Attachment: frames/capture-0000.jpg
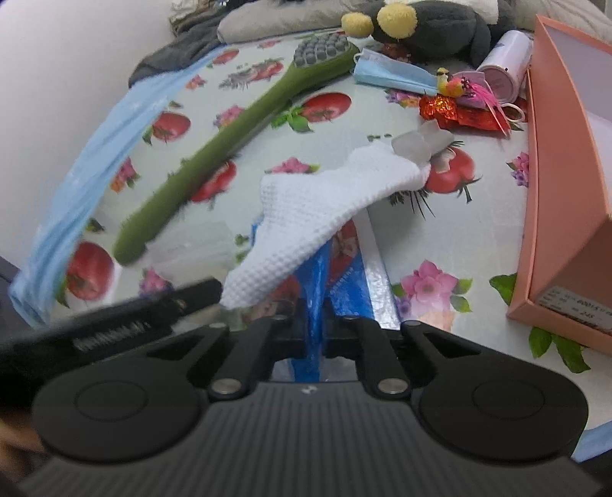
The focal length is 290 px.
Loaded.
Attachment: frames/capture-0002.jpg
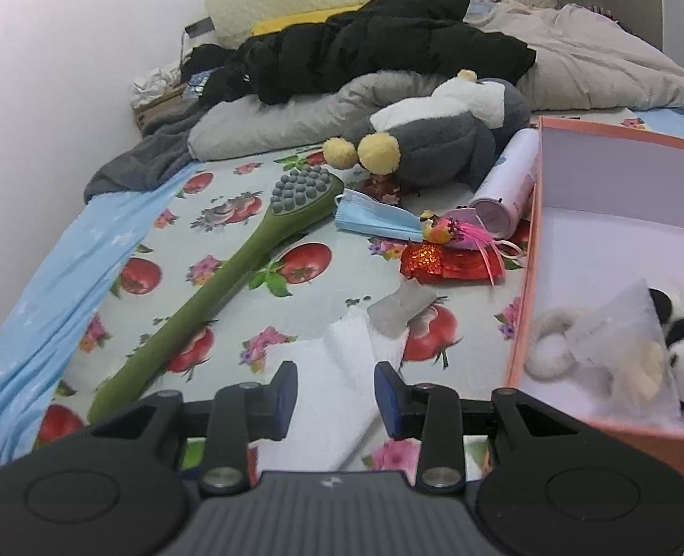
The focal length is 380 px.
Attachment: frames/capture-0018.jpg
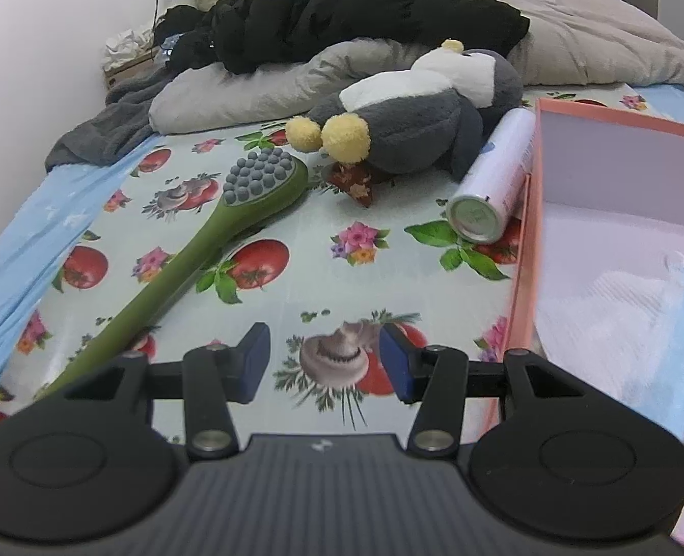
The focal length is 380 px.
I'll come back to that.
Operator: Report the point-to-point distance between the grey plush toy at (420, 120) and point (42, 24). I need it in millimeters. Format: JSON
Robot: {"result_mm": 1768}
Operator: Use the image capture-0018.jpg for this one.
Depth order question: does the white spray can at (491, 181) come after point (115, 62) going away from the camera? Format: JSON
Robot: {"result": false}
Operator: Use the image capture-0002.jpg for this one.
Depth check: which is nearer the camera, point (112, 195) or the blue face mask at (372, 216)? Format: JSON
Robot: {"result": "blue face mask at (372, 216)"}
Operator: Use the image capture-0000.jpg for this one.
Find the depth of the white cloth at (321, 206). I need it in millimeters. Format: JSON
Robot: {"result_mm": 160}
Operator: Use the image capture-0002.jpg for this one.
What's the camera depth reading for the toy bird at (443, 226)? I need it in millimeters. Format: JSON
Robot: {"result_mm": 379}
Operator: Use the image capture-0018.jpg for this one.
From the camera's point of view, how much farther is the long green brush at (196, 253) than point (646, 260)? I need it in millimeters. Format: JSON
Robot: {"result_mm": 108}
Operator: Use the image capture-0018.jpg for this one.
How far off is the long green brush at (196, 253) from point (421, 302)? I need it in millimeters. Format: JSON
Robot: {"result_mm": 241}
